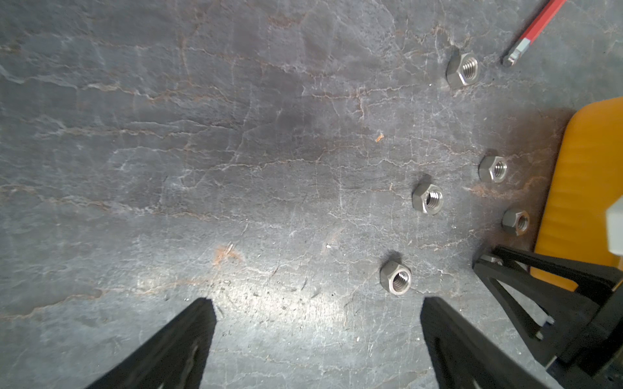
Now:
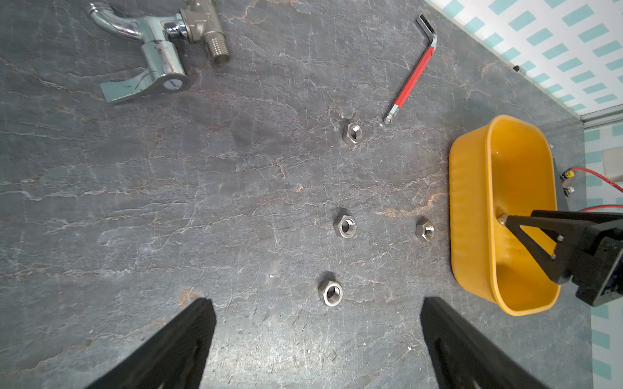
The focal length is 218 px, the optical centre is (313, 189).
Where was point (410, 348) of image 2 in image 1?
hidden
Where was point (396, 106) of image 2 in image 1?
[527, 41]
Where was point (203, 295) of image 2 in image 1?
[243, 257]
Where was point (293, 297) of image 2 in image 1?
[350, 275]
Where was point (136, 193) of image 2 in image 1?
[163, 101]
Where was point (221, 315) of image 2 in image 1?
[263, 284]
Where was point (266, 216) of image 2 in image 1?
[333, 167]
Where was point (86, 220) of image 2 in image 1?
[92, 128]
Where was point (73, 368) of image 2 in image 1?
[79, 322]
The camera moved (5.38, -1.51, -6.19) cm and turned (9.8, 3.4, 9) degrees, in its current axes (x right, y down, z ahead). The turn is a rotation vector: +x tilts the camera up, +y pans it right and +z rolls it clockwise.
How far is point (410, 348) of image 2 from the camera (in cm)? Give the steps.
Same point in image 1: hidden, so can't triangulate
Depth by eye ≈ 28.2 cm
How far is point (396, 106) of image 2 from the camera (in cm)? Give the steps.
Same point in image 1: (527, 41)
Lens distortion: small, but non-square pixels can throw off triangulation
Depth by eye ≈ 29.8 cm
